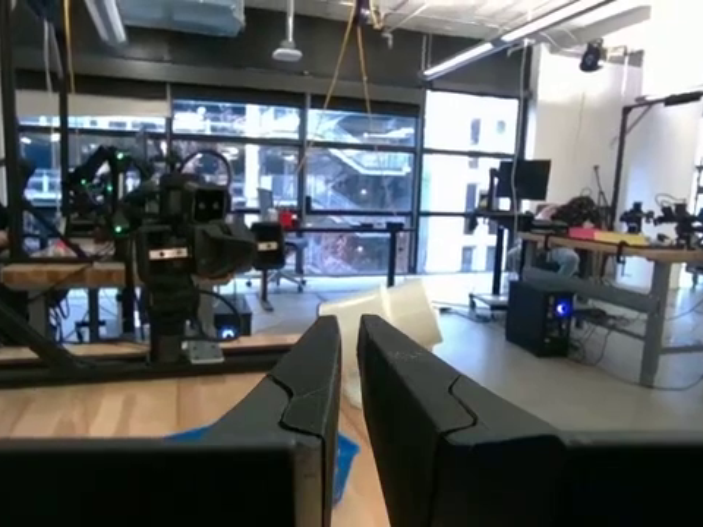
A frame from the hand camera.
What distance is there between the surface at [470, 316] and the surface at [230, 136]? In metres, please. 2.63
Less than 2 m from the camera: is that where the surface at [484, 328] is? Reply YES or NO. NO.
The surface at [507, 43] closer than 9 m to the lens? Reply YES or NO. YES.
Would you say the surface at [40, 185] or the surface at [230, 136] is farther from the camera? surface at [230, 136]
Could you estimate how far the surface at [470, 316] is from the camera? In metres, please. 4.12
